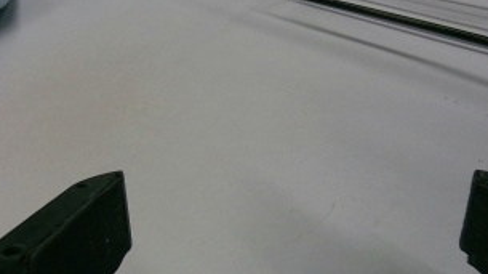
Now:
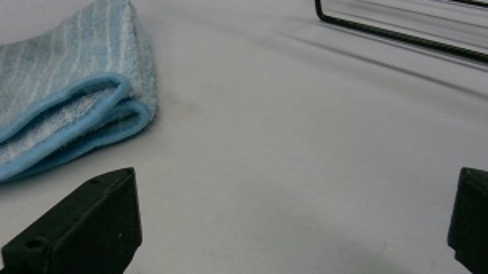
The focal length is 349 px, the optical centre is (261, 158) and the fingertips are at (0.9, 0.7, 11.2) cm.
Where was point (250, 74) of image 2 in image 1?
[224, 49]
